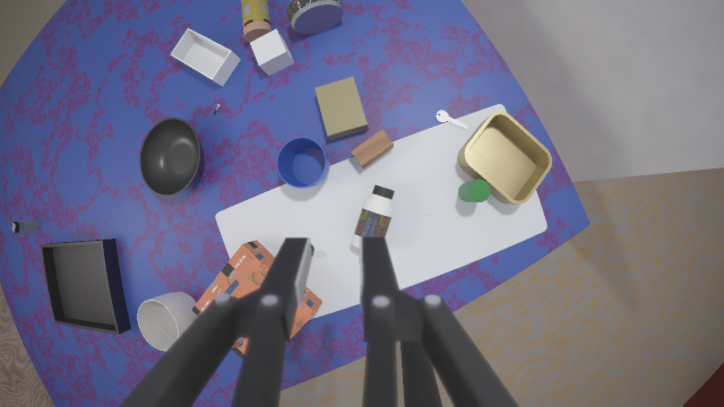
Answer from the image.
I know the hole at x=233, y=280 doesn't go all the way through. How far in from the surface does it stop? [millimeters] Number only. 4
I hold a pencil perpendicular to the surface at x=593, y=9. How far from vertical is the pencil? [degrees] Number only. 90
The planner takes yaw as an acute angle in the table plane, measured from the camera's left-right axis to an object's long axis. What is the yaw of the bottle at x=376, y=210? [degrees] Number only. 72
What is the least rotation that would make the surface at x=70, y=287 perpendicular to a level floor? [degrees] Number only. 90
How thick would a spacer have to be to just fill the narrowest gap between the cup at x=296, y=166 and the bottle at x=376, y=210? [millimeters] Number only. 65
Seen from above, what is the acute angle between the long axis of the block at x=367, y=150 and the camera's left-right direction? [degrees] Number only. 36
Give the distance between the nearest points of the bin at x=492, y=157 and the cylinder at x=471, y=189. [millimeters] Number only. 6
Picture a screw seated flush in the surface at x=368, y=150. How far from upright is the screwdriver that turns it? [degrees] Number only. 0
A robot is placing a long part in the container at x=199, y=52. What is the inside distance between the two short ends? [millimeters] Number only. 110
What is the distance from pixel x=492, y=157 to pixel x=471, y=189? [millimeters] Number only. 93
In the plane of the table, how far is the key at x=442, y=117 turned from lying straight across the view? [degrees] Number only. 16
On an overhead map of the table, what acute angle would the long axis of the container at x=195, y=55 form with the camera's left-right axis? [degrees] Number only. 33
